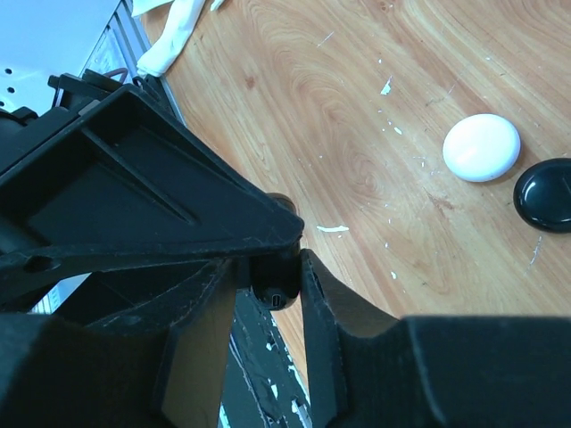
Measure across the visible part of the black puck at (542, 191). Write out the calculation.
Physical size ≈ 4.4 cm
Opposite edges: (542, 161), (542, 229)
Size in the image = 229 - 161 = 68 px
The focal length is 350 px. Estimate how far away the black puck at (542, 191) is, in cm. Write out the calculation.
Distance from the camera = focal length × physical size / size in the image = 350 × 4.4 / 68 = 22.6 cm
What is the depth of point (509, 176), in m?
0.25
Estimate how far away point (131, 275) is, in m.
0.16
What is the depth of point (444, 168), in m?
0.28
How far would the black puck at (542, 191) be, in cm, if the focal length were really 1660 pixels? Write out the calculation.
Distance from the camera = focal length × physical size / size in the image = 1660 × 4.4 / 68 = 107.4 cm
